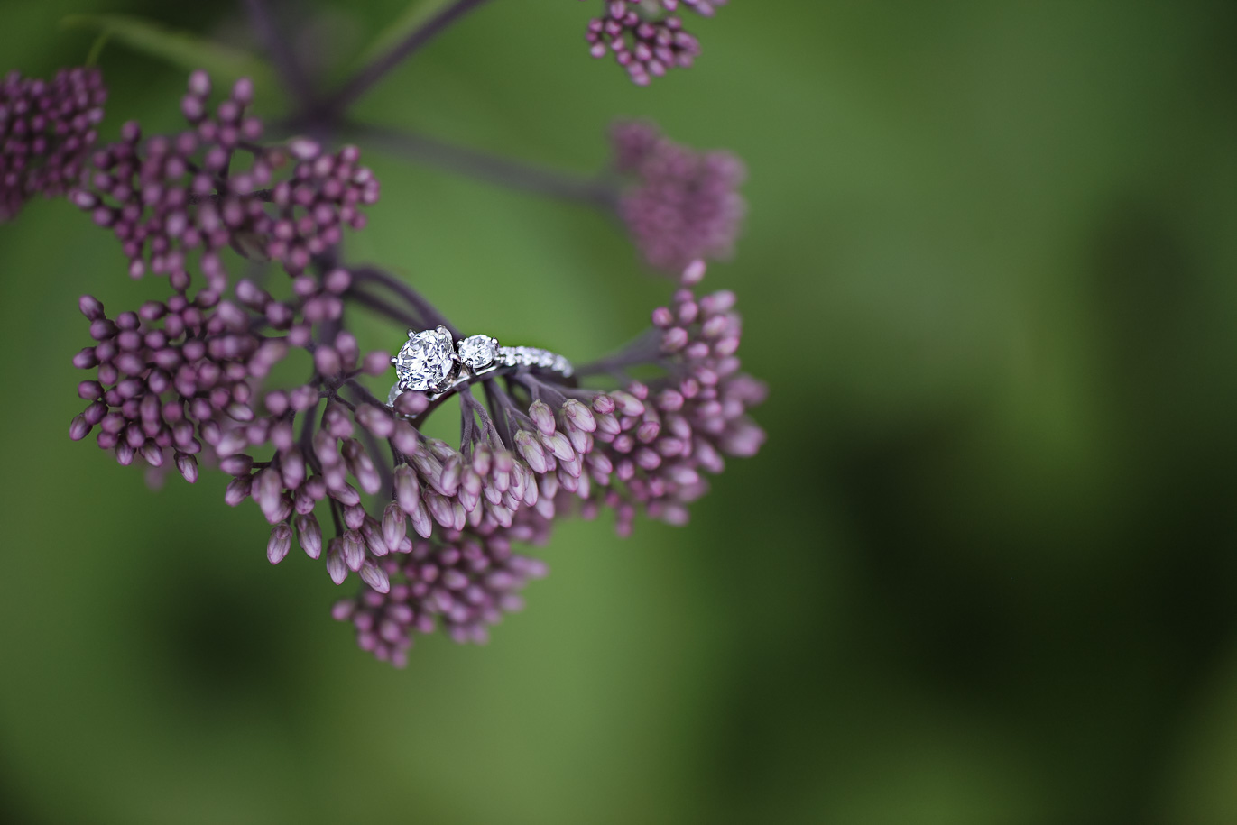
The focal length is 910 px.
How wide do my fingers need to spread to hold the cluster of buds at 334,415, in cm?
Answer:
It's about 7.4 centimeters across.
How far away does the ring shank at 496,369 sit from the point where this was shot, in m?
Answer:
That's 0.091 meters.
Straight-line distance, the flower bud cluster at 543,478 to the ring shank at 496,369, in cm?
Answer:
They're about 1.2 centimeters apart.
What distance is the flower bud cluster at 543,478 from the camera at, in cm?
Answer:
Depth: 9.2 centimeters.
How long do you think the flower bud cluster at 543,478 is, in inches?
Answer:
About 2.0 inches.
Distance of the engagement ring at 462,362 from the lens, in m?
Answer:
Around 0.088 meters.
